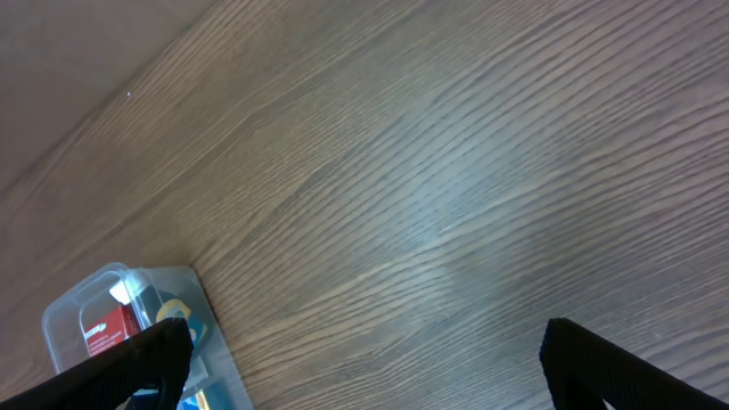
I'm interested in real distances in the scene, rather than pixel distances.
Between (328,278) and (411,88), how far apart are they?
21.5 centimetres

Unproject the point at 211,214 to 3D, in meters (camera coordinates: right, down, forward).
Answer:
(-0.181, 0.013, 0.445)

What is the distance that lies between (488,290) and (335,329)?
161mm

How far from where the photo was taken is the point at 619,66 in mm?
314

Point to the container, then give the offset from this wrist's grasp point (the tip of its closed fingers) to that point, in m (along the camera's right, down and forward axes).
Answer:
[68,313], offset (-0.309, 0.082, 0.293)

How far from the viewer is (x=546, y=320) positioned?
32.7 cm

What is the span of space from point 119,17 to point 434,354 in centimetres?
49.4

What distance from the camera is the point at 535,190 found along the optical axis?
33.3cm

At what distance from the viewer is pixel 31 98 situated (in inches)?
17.60

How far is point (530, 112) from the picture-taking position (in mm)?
336

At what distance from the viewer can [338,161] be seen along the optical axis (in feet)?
1.294

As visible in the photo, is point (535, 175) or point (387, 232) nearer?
point (535, 175)

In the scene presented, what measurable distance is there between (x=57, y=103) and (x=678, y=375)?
0.722 m

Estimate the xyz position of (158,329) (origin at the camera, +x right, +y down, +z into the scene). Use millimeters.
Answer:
(-46, 29, 84)

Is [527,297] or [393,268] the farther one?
[393,268]

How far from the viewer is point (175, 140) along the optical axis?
466 mm

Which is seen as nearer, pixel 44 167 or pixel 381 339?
pixel 381 339

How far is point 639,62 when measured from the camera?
310 mm
